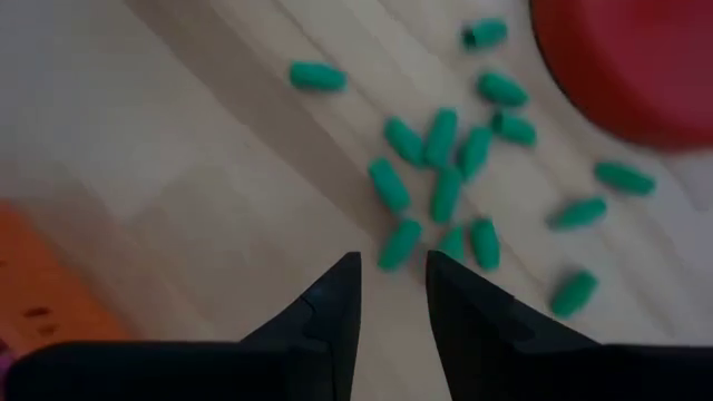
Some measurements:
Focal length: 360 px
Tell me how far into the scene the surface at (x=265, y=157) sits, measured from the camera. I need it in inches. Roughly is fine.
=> The camera is 6 inches from the surface at (x=265, y=157).
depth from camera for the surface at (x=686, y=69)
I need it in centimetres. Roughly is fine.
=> It's roughly 15 centimetres from the lens.
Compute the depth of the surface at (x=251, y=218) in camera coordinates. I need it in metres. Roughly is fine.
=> Close to 0.16 metres.
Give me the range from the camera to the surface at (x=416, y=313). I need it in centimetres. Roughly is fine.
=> Somewhere near 16 centimetres.
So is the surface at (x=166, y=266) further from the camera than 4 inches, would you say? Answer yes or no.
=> Yes.
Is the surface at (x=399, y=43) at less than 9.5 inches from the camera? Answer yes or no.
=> Yes.
